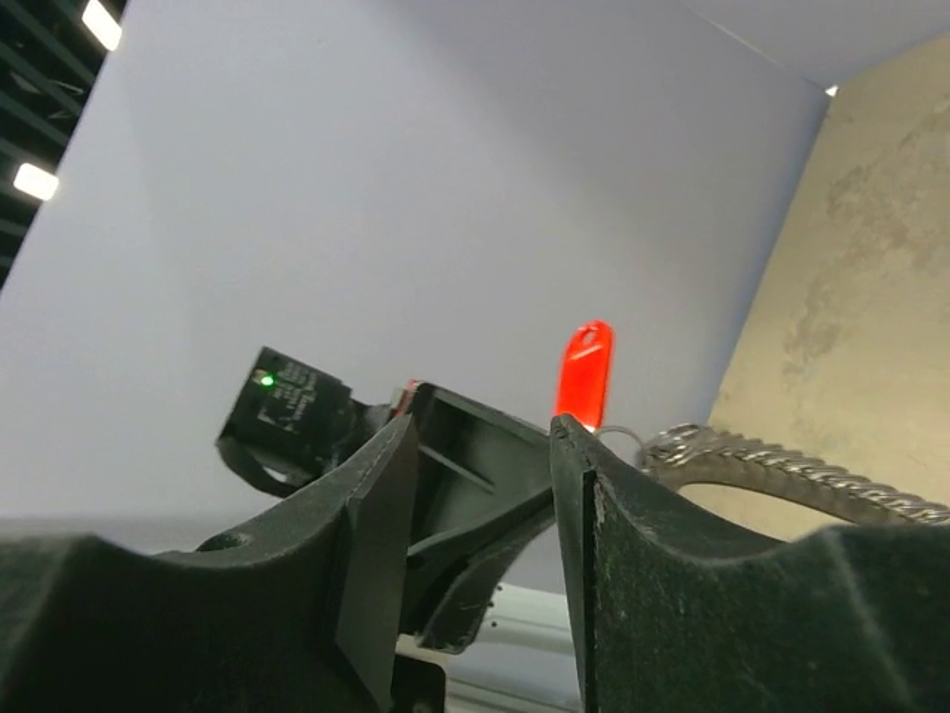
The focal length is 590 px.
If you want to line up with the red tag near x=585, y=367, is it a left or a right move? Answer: Right
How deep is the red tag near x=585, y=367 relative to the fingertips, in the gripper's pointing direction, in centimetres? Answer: About 3.4 cm
